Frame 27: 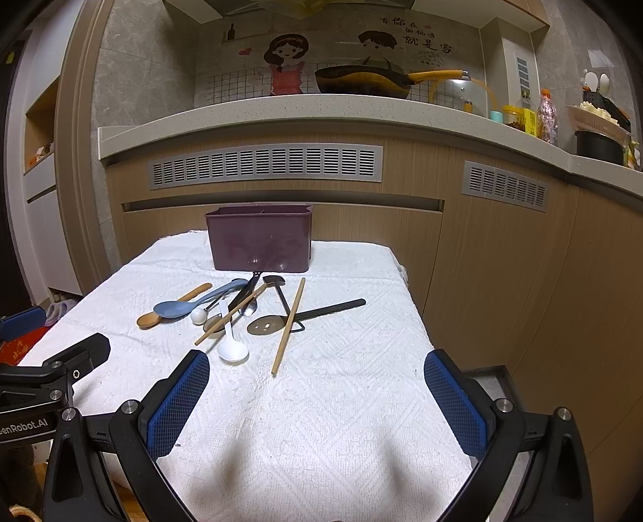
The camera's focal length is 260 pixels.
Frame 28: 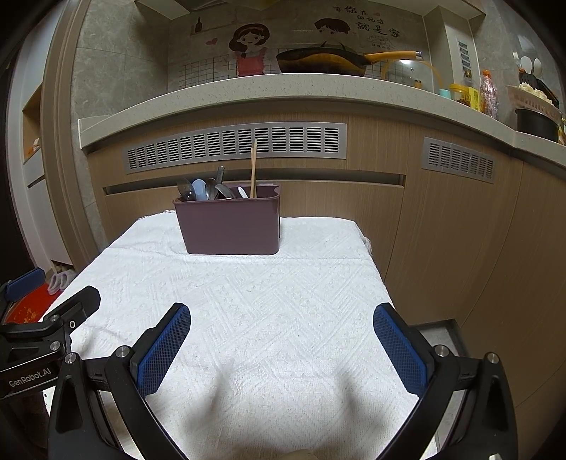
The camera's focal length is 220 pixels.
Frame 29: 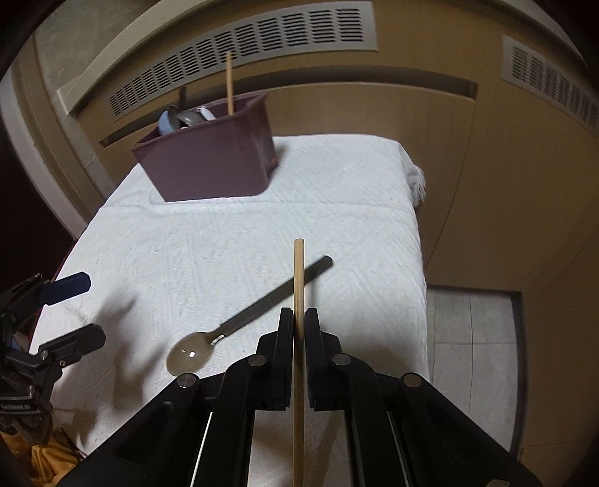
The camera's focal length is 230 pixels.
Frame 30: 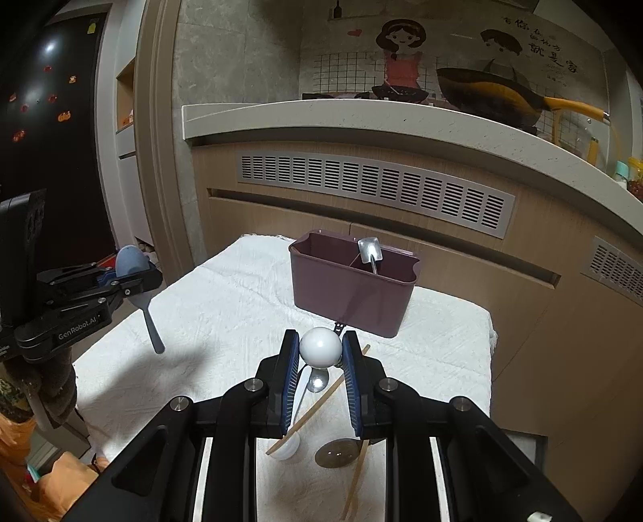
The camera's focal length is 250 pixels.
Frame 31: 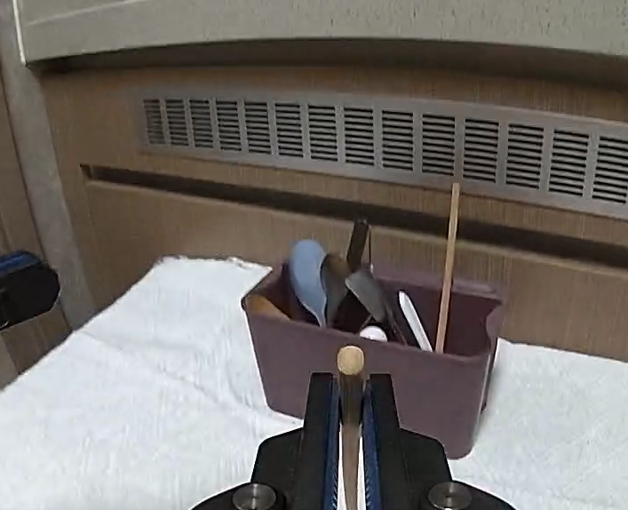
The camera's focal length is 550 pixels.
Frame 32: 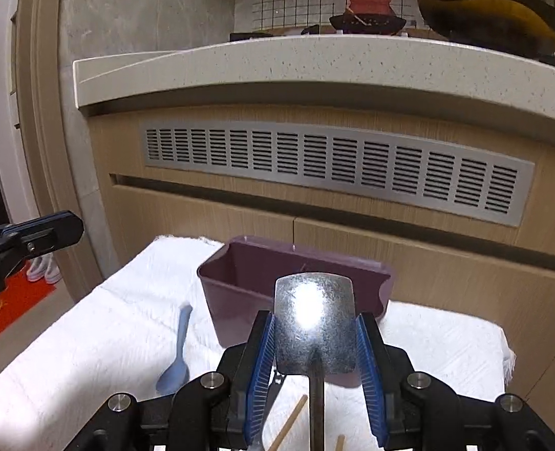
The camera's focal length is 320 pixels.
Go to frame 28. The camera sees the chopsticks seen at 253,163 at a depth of 39.9 centimeters.
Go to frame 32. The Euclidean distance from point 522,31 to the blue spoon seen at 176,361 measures 69.4 centimeters.
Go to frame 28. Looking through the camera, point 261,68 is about 78.8 centimeters away.
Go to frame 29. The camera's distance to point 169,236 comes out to 25.5 centimeters.
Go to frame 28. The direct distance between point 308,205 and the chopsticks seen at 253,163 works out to 17.1 centimeters.
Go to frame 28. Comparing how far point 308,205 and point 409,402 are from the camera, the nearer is point 409,402.
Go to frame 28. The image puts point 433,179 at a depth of 43.3 centimeters.
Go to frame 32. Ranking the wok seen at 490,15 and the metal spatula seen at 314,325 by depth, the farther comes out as the wok.
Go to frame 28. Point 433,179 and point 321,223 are 31.5 centimeters apart.
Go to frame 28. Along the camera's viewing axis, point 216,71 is 80.0 centimeters out.
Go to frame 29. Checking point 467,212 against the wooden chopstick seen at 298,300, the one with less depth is the wooden chopstick seen at 298,300.
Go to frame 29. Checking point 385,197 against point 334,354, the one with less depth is point 334,354.
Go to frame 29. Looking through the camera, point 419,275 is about 17.1 centimeters away.
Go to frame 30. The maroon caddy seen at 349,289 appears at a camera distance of 34.4 centimeters.
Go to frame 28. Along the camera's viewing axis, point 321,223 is 48.7 centimeters out.
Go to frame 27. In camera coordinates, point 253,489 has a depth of 12.4 centimeters.
